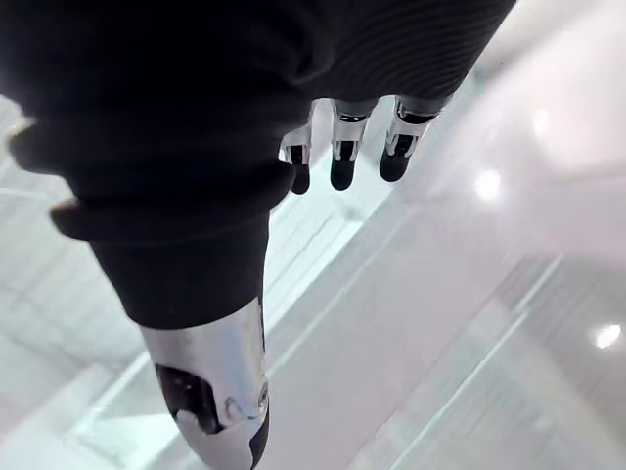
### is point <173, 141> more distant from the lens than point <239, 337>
no

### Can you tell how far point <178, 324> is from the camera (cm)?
approx. 6.2 cm

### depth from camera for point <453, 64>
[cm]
approx. 6.5 cm

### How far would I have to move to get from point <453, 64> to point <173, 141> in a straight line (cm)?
approx. 6.1 cm

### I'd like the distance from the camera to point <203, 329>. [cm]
approx. 6.4 cm

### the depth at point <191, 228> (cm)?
approx. 5.2 cm

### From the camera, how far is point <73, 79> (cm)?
approx. 3.9 cm

